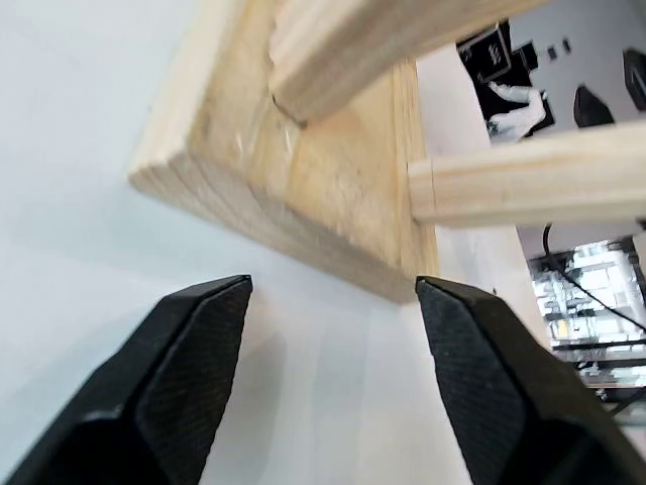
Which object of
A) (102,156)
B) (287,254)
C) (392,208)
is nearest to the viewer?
(102,156)

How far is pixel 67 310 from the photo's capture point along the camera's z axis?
71 millimetres

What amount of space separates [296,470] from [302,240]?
76 millimetres

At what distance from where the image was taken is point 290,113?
0.10 meters

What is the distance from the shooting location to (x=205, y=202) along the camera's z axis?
0.09m

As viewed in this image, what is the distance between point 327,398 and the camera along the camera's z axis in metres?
0.12

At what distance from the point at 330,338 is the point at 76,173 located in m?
0.10

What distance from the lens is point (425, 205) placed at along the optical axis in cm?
16.6

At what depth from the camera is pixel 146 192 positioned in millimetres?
87

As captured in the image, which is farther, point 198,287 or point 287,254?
point 287,254

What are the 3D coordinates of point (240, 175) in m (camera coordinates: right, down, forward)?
(-0.024, -0.024, 0.082)

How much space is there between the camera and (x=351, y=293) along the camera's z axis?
14.9 centimetres

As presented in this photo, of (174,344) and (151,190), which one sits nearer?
(174,344)

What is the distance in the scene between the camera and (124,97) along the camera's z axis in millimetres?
90

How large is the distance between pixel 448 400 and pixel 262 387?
0.06 metres

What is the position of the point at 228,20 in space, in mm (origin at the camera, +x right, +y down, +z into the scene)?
(-30, -72, 91)

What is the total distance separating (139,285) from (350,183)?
0.08 metres

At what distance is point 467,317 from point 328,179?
6.9cm

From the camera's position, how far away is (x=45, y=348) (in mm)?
67

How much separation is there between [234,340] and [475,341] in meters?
0.06

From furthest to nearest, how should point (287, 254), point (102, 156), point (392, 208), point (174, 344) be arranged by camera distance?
1. point (392, 208)
2. point (287, 254)
3. point (102, 156)
4. point (174, 344)

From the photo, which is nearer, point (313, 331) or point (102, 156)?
point (102, 156)

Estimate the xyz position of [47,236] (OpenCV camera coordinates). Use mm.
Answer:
(-66, -6, 71)
